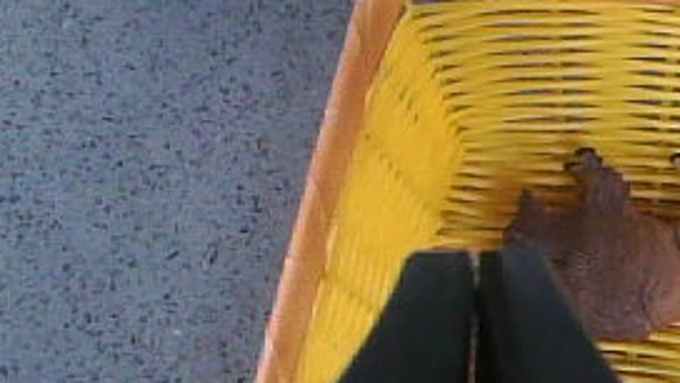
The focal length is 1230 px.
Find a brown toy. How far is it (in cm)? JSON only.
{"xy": [636, 271], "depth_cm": 40.1}
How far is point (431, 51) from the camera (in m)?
0.42
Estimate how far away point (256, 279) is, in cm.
42.7
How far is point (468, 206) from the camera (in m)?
0.43
